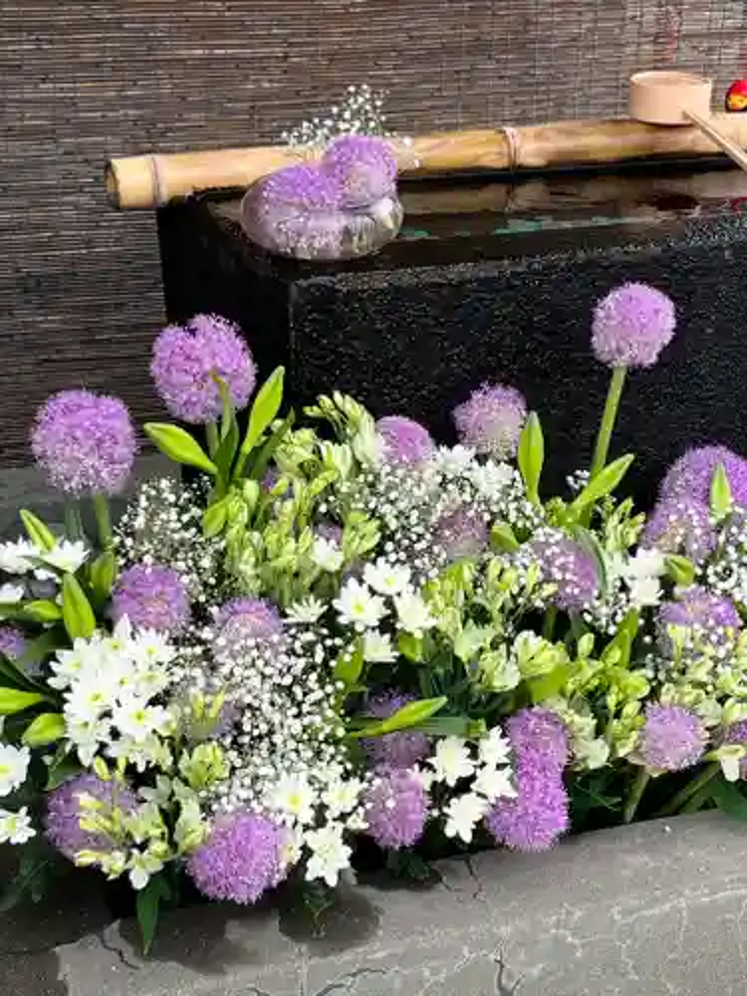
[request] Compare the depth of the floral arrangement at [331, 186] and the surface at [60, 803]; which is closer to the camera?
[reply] the surface at [60, 803]
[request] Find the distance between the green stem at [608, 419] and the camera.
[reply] 2.15m
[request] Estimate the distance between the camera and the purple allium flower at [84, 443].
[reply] 1.92m
